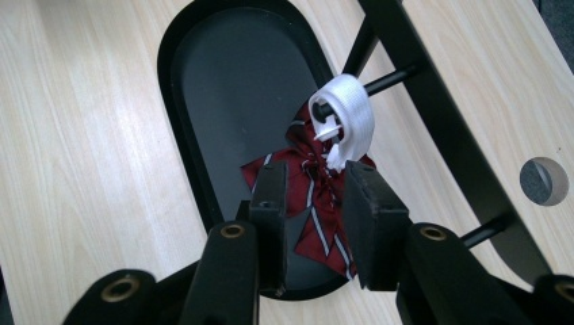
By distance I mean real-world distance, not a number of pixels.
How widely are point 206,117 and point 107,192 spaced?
120mm

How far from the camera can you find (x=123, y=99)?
11.79 inches

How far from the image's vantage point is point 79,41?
310 millimetres

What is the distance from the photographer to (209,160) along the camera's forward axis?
287mm

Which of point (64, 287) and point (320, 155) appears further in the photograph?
point (64, 287)

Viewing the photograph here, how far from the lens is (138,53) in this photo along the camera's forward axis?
12.13 inches

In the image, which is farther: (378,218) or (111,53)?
(111,53)

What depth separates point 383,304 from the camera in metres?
0.272

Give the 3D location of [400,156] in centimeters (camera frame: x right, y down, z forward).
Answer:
(11.3, -0.6, 29.3)

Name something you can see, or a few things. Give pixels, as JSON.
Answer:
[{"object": "red striped bow tie", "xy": [314, 218]}]

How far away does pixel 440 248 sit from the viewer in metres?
0.062

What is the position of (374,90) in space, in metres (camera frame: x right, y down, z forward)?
(0.034, -0.028, 0.114)

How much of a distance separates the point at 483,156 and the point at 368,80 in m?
0.224

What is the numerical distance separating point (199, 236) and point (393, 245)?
23.8cm

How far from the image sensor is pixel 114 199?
0.283m

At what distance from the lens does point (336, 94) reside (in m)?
0.112

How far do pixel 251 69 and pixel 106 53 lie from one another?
0.509 ft
